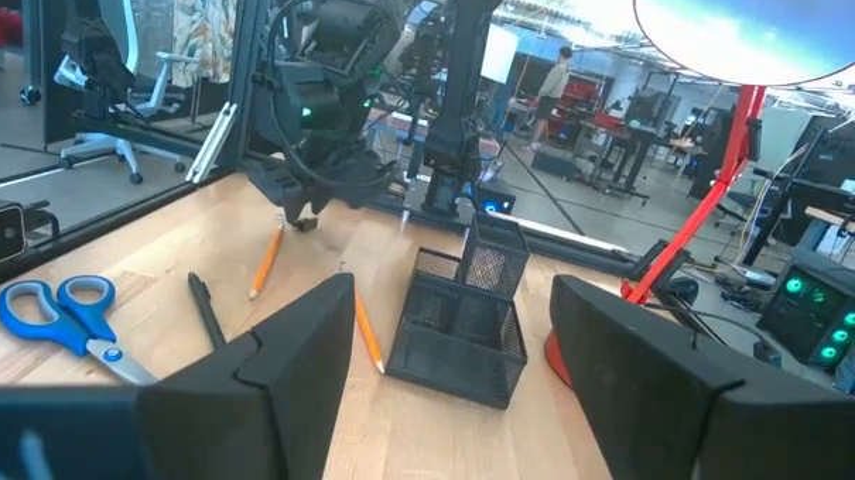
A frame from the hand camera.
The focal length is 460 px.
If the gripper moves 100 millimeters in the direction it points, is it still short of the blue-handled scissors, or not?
Yep.
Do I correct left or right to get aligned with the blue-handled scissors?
left
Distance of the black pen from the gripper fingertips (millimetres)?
378
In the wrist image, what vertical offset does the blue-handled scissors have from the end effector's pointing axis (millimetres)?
down: 138
